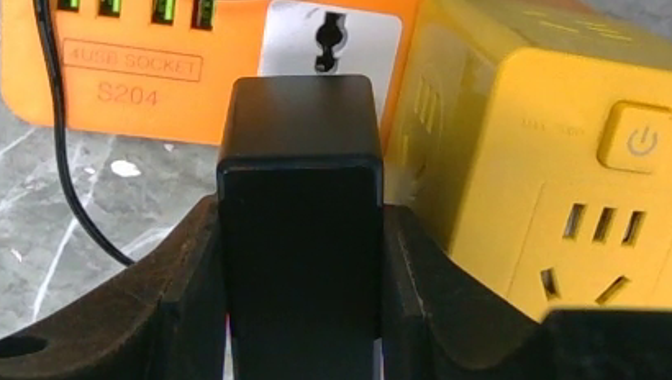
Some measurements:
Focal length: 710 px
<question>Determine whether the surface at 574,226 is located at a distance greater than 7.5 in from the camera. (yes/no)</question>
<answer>no</answer>
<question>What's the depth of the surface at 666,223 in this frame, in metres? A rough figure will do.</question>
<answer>approx. 0.14 m</answer>
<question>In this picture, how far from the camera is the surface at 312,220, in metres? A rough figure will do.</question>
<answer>approx. 0.13 m</answer>
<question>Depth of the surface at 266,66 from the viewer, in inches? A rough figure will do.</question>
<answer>approx. 7 in</answer>
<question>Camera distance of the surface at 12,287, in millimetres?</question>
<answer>approx. 234 mm</answer>
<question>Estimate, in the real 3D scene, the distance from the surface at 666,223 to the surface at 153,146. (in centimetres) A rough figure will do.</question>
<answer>approx. 14 cm</answer>
